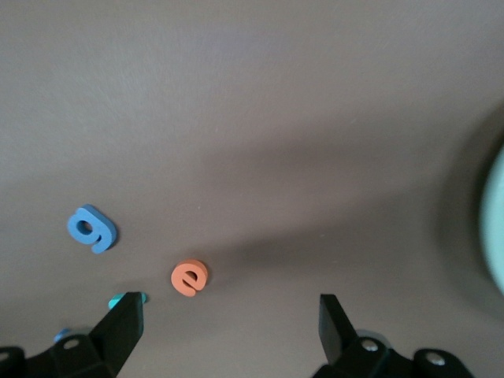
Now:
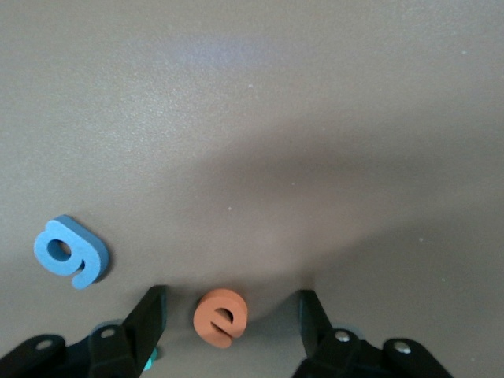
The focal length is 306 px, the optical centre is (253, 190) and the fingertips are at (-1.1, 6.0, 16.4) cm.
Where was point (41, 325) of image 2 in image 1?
[67, 276]
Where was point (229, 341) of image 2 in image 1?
[194, 292]
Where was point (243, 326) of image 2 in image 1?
[204, 283]
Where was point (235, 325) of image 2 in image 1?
[198, 282]
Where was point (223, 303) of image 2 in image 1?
[190, 268]
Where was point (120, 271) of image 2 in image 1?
[125, 243]
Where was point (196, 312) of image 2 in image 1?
[173, 272]
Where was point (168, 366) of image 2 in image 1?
[153, 306]
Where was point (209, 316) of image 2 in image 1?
[181, 275]
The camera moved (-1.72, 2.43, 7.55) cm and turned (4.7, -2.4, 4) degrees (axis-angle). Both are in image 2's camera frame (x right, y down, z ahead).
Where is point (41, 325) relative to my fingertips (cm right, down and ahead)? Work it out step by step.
Same point in image 1: (67, 276)
Lens distortion: small
With the camera's turn undone = (67, 276) rotated by (-4.7, 2.4, -4) degrees = (86, 314)
Disparity in x = 86 - 41 = 45 px
Pixels from centre = 86 - 253 = -167 px
Depth = (focal length * move right - pixels from centre * move ahead) / disparity = (306 * (-1.72) - (-167) * 7.55) / 45 = (-526.32 - (-1260.85)) / 45 = 734.53 / 45 = 16.3 cm
Right of the camera: about -11.5 cm
Down from the camera: about 7.3 cm
From the fingertips = (right, down, depth) - fingertips = (-11.5, 7.3, 16.3) - (-1.1, 6.0, 16.4) = (-10.4, 1.3, -0.1) cm
Would closing now pinch that exact spot? no
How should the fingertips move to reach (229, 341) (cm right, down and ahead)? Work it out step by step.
Same point in image 1: (194, 292)
Lens distortion: small
With the camera's turn undone = (194, 292) rotated by (-4.7, 2.4, -4) degrees = (214, 323)
Disparity in y = 323 - 341 = -18 px
Pixels from centre = 323 - 190 = 133 px
Depth = (focal length * move down - pixels from centre * move ahead) / disparity = (306 * 2.43 - 133 * 7.55) / (-18) = (743.58 - 1004.15) / (-18) = -260.57 / (-18) = 14.5 cm
Right of the camera = (x - centre x) * depth / focal length = (229 - 253) * 14.5 / 306 = -1.1 cm
Down from the camera = (y - centre y) * depth / focal length = (341 - 190) * 14.5 / 306 = 7.2 cm
From the fingertips = (right, down, depth) - fingertips = (-1.1, 7.2, 14.5) - (-1.1, 6.0, 16.4) = (0.0, 1.2, -1.9) cm
Would closing now pinch that exact spot? yes
